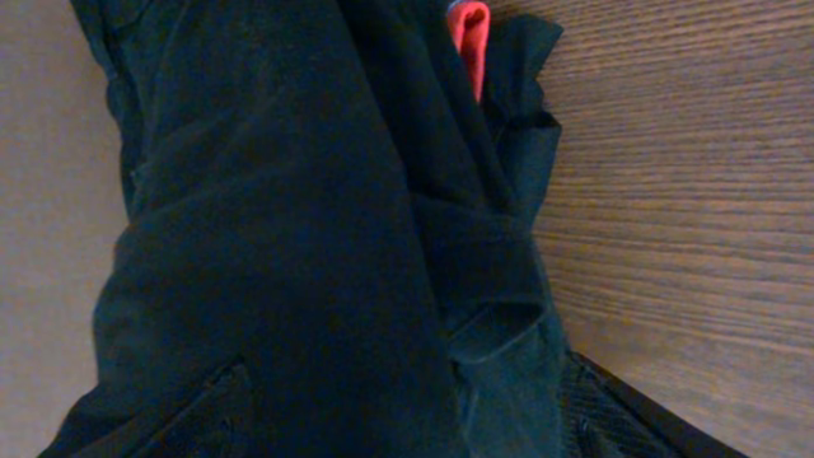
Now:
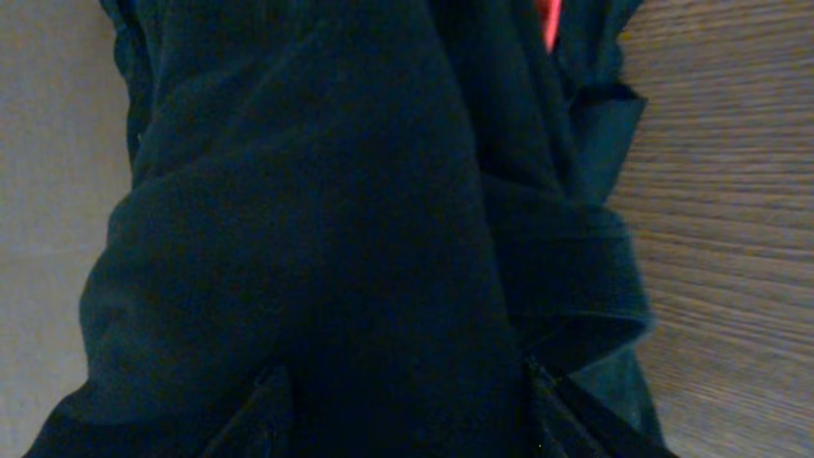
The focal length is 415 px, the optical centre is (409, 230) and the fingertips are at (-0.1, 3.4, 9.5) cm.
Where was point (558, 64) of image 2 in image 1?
[490, 100]
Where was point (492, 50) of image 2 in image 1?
[420, 98]
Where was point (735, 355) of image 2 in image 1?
[649, 336]
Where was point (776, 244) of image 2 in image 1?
[671, 240]
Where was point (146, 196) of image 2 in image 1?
[148, 227]
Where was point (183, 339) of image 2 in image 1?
[179, 339]
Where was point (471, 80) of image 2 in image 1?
[404, 122]
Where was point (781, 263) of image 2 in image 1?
[676, 256]
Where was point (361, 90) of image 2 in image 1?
[315, 137]
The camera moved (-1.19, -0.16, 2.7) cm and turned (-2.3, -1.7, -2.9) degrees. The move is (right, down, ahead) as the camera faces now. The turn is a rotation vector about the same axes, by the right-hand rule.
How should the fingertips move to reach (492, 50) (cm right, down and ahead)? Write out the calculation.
Same point in image 1: (420, 98)
Lens distortion: small
Without the rotation = (420, 98) rotated by (2.3, 1.7, 2.9) degrees = (440, 80)
Disparity in x = 440 − 492 = -52 px
Pixels from centre = 440 − 409 = 31 px
Depth = (focal length × move right − pixels from centre × move ahead) ÷ disparity = (415 × (-1.19) − 31 × 2.7) ÷ (-52) = (-493.85 − 83.7) ÷ (-52) = -577.55 ÷ (-52) = 11.1 cm
Right of the camera = (x − centre x) × depth ÷ focal length = (492 − 409) × 11.1 ÷ 415 = 2.2 cm
Down from the camera = (y − centre y) × depth ÷ focal length = (50 − 230) × 11.1 ÷ 415 = -4.8 cm
Offset = (right, down, depth) − fingertips = (2.2, -4.8, 11.1) − (-0.1, 3.4, 9.5) = (2.3, -8.2, 1.6) cm
Would the fingertips close on that exact spot? no
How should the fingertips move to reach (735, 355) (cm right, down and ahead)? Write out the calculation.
Same point in image 1: (649, 336)
Lens distortion: small
Without the rotation = (649, 336) rotated by (2.3, 1.7, 2.9) degrees = (658, 332)
Disparity in x = 658 − 735 = -77 px
Pixels from centre = 658 − 409 = 249 px
Depth = (focal length × move right − pixels from centre × move ahead) ÷ disparity = (415 × (-1.19) − 249 × 2.7) ÷ (-77) = (-493.85 − 672.3) ÷ (-77) = -1166.15 ÷ (-77) = 15.1 cm
Right of the camera ≈ 12.0 cm
Down from the camera ≈ 4.7 cm
Offset = (right, down, depth) − fingertips = (12.0, 4.7, 15.1) − (-0.1, 3.4, 9.5) = (12.1, 1.3, 5.6) cm
Would the fingertips close on that exact spot? no
